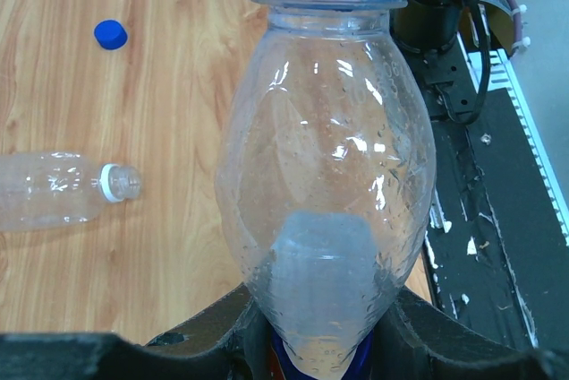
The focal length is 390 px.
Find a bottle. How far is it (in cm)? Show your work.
Pixel: (32, 190)
Edges: (37, 152), (42, 228)
Span in pixels = √((42 − 37)² + (228 − 152)²) = 76 px
True span ≈ 6.1 cm
Distance = focal length × true span ÷ span in pixels = 390 × 6.1 ÷ 76 = 31.3 cm
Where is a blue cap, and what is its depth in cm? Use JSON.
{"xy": [111, 36], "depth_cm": 39.6}
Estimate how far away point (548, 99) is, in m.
0.37
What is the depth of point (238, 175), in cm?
8.3
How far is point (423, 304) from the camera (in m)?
0.10
